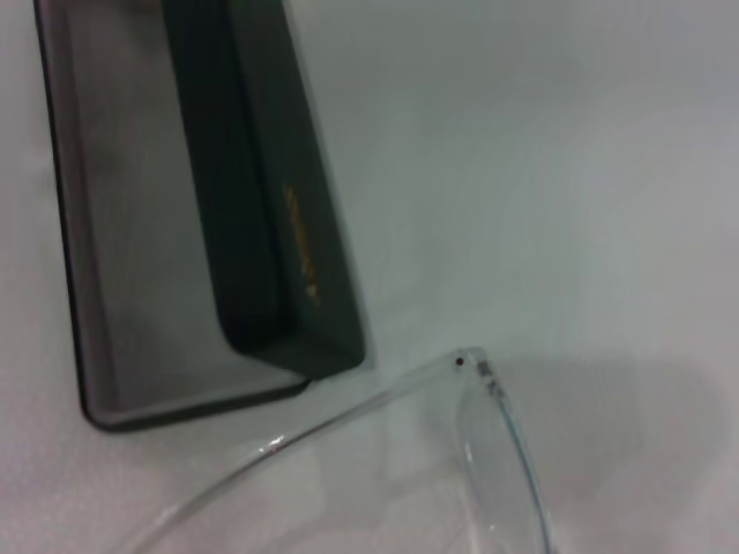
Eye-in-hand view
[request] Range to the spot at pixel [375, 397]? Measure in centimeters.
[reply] 22.9cm from the camera.
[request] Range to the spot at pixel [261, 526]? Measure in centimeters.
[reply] 21.1cm from the camera.
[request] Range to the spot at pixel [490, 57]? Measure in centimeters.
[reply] 28.7cm from the camera.
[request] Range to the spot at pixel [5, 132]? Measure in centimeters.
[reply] 24.0cm from the camera.
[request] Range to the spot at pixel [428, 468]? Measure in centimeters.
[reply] 22.5cm from the camera.
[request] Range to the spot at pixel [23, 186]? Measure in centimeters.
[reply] 23.5cm from the camera.
